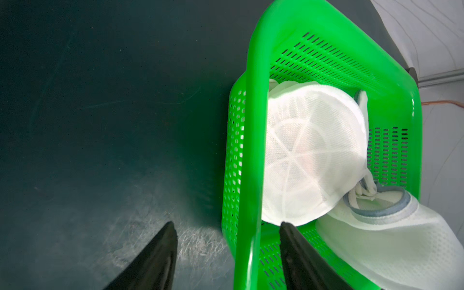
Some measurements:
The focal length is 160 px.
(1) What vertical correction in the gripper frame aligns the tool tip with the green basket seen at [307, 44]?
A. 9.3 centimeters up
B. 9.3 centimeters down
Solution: A
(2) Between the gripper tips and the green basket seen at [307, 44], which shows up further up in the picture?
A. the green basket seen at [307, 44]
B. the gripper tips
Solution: A
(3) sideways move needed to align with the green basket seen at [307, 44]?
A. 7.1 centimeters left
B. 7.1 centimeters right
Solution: B
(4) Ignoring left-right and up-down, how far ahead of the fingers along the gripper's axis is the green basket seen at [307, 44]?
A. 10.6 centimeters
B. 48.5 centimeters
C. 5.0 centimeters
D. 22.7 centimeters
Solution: A
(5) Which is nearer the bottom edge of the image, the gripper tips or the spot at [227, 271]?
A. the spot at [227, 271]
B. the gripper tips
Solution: A
